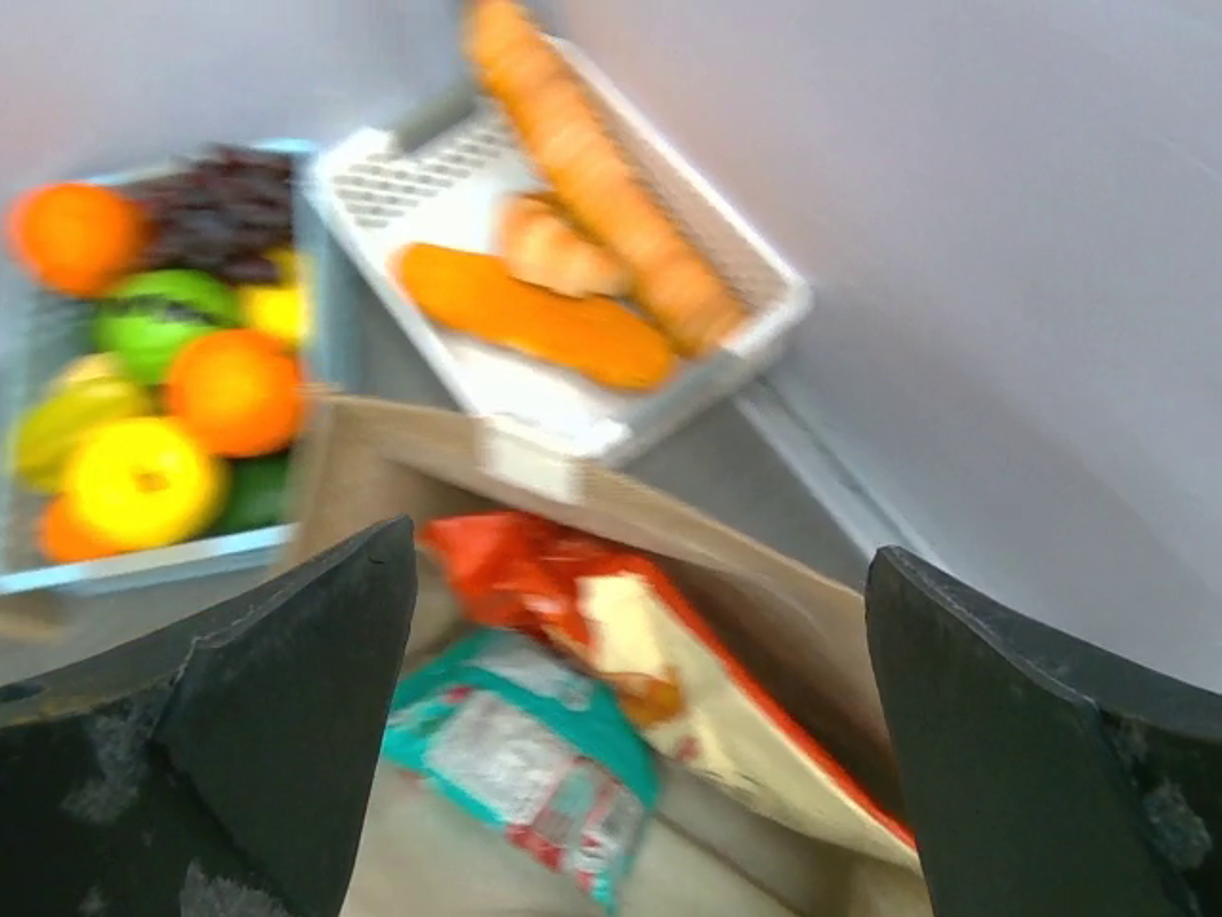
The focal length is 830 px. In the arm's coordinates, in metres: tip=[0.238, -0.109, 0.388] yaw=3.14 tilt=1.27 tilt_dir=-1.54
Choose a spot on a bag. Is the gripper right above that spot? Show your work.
Bag: pixel (394, 459)
Where the gripper would land: (689, 699)
Gap right in the image ≈ -0.116 m
Gap up in the image ≈ 0.090 m
Image right, in the arm's axes = (cos(yaw), sin(yaw)) = (cos(3.14), sin(3.14)) = (-1.000, 0.002)
Image up, in the arm's axes = (-sin(yaw), cos(yaw)) = (-0.002, -1.000)
Move = gap right × image right + gap up × image up = -0.116 × (-1.000, 0.002) + 0.090 × (-0.002, -1.000) = (0.116, -0.090) m
New position = tip + move = (0.238, -0.109) + (0.116, -0.090) = (0.354, -0.199) m
Length of the move = √(0.116² + (-0.090)²) = 0.147 m
Lined up (within 0.02 m)? 0.147 ≥ 0.02, so no
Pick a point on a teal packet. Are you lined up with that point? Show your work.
Teal packet: pixel (512, 734)
Where the gripper would land: (689, 699)
Gap right in the image ≈ -0.092 m
Gap up in the image ≈ -0.010 m
Image right, in the arm's axes = (cos(yaw), sin(yaw)) = (cos(3.14), sin(3.14)) = (-1.000, 0.002)
Image up, in the arm's axes = (-sin(yaw), cos(yaw)) = (-0.002, -1.000)
Move = gap right × image right + gap up × image up = -0.092 × (-1.000, 0.002) + (-0.010) × (-0.002, -1.000) = (0.092, 0.010) m
New position = tip + move = (0.238, -0.109) + (0.092, 0.010) = (0.330, -0.099) m
Length of the move = √(0.092² + 0.010²) = 0.093 m
Lined up (within 0.02 m)? 0.093 ≥ 0.02, so no
